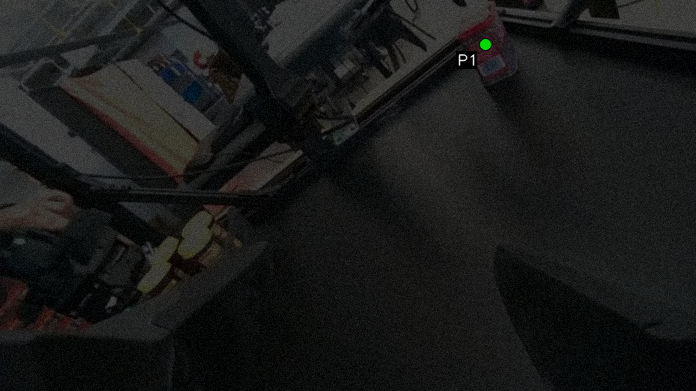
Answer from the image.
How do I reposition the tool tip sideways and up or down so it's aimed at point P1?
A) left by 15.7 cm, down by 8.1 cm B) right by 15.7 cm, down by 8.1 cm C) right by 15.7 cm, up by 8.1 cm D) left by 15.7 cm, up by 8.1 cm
C) right by 15.7 cm, up by 8.1 cm
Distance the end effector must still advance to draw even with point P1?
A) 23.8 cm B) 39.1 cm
B) 39.1 cm
